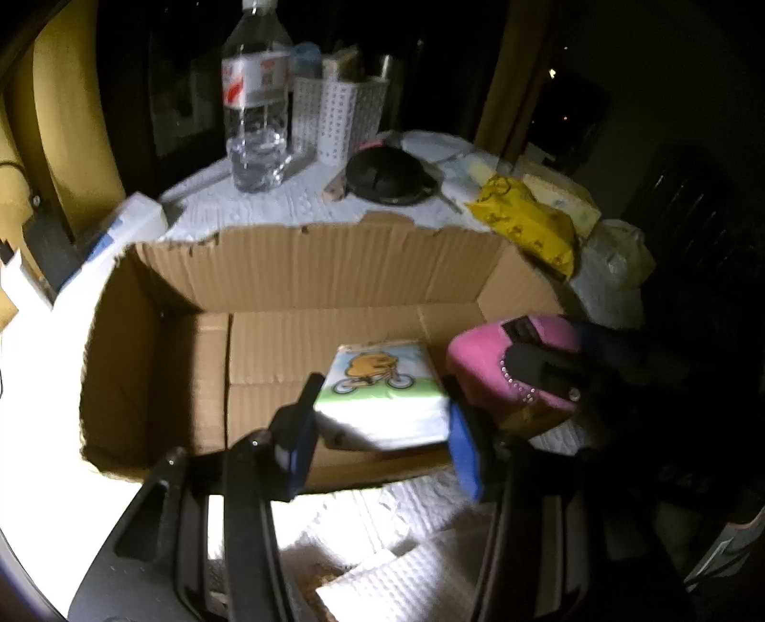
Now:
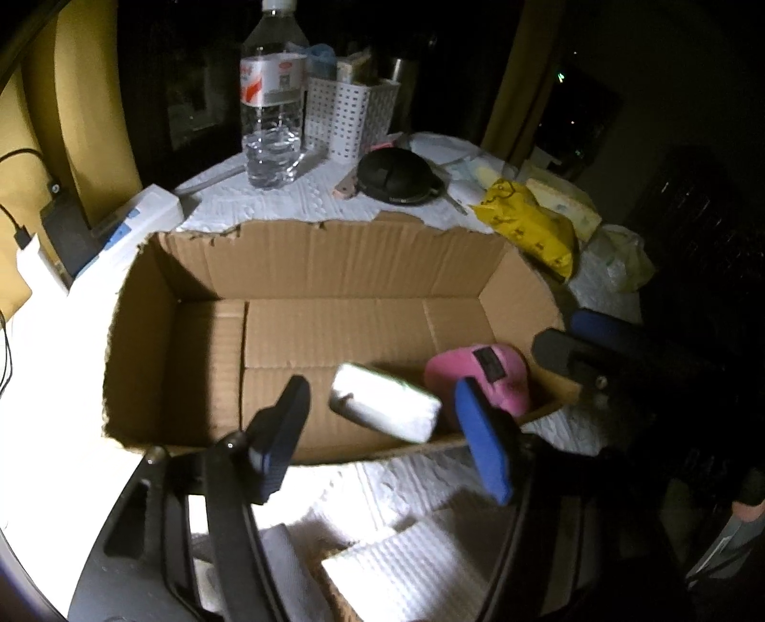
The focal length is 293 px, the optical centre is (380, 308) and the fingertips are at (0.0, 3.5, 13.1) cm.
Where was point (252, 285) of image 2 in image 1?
[235, 296]
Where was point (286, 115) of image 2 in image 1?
[271, 116]
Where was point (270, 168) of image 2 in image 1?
[256, 171]
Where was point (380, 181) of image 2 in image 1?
[370, 180]
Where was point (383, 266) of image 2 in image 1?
[372, 271]
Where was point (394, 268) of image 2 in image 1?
[384, 273]
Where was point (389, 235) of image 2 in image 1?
[377, 237]
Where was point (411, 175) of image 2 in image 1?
[402, 174]
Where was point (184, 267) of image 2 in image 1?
[164, 279]
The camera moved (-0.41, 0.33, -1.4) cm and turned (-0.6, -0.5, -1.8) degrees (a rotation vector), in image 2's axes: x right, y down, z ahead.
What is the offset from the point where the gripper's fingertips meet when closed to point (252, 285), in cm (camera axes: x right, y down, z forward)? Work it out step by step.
Match in image 1: (235, 296)
Lens distortion: too large to triangulate
Depth by eye ≈ 18.9 cm
Right of the camera ≈ -8.8 cm
Down from the camera ≈ -1.5 cm
Offset = (right, down, depth) - fingertips = (-8.8, -1.5, 18.9) - (0.0, 3.5, 13.1) = (-8.8, -5.0, 5.8) cm
Between the fingers? no
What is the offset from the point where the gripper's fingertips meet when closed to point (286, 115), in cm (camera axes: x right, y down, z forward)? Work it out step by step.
Match in image 1: (271, 116)
Lens distortion: too large to triangulate
Depth by eye ≈ 23.4 cm
Right of the camera ≈ -9.3 cm
Down from the camera ≈ -19.1 cm
Offset = (right, down, depth) - fingertips = (-9.3, -19.1, 23.4) - (0.0, 3.5, 13.1) = (-9.3, -22.6, 10.3) cm
Between the fingers? no
